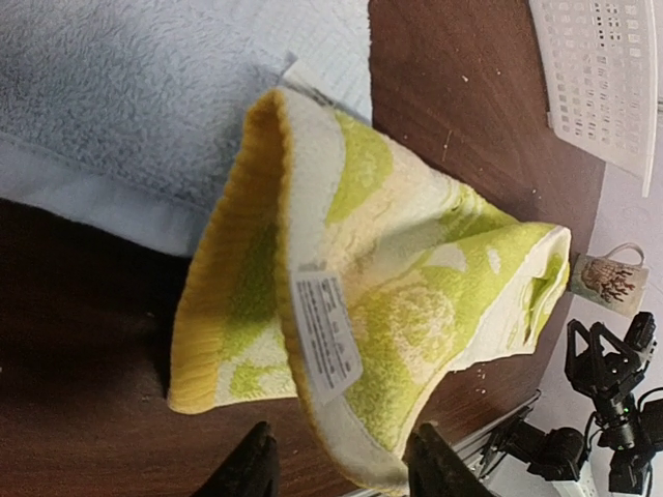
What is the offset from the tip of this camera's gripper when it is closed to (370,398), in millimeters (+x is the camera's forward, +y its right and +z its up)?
(9, 8, 10)

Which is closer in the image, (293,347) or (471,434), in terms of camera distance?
(293,347)

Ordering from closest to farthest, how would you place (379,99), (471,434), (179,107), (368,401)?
(179,107) → (368,401) → (379,99) → (471,434)

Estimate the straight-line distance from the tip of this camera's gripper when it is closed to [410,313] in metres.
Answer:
0.049

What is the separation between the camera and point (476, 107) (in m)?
0.187

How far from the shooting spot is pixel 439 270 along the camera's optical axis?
5.48 inches

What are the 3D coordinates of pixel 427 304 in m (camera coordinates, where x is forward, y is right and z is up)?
(0.125, 0.032, -0.017)

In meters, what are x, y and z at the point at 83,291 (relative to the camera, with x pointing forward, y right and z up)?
(0.083, -0.075, -0.010)

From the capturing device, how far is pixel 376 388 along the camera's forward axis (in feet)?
0.340

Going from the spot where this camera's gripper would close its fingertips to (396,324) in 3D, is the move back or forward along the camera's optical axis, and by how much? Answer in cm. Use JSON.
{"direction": "forward", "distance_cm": 2.3}

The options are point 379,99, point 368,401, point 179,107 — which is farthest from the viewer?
point 379,99

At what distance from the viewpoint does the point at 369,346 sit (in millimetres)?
110

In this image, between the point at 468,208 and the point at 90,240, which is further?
the point at 468,208

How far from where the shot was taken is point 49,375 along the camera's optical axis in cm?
7.8

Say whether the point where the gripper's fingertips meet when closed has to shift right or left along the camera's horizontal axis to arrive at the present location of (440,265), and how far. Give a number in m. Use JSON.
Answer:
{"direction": "right", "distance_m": 0.041}

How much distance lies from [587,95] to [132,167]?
310 millimetres

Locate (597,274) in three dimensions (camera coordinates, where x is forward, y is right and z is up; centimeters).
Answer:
(48.4, 43.8, -2.7)

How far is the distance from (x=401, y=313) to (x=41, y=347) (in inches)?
4.68

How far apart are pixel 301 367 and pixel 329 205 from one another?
4.1 centimetres

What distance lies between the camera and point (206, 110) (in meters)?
0.076

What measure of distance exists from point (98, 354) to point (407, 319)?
4.10 inches

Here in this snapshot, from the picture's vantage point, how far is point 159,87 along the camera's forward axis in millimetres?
66

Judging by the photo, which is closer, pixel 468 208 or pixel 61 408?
pixel 61 408

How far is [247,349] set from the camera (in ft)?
0.406

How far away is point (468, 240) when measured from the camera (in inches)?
6.44

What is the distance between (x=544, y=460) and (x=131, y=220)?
59.8 centimetres

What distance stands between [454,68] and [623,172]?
0.743 metres
